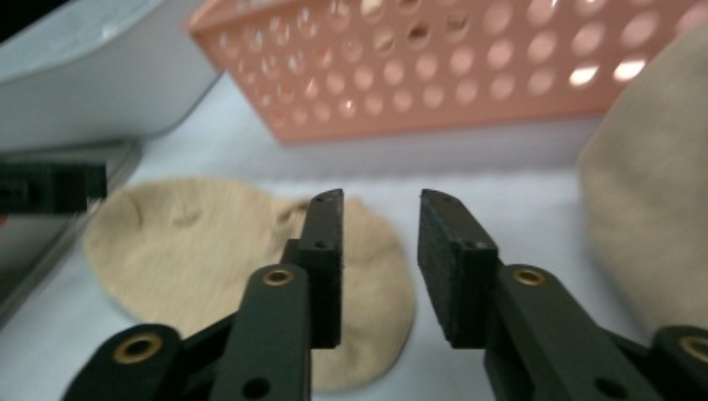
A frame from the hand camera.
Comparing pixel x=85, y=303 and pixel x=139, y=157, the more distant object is pixel x=139, y=157.
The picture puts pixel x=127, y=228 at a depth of 18.5 centimeters.
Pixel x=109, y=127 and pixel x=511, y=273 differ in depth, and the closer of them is pixel x=511, y=273.
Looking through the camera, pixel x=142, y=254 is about 18.3 centimeters away.
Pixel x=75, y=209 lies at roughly 17.5 centimeters from the camera.
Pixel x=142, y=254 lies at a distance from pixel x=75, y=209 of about 3.7 centimeters.
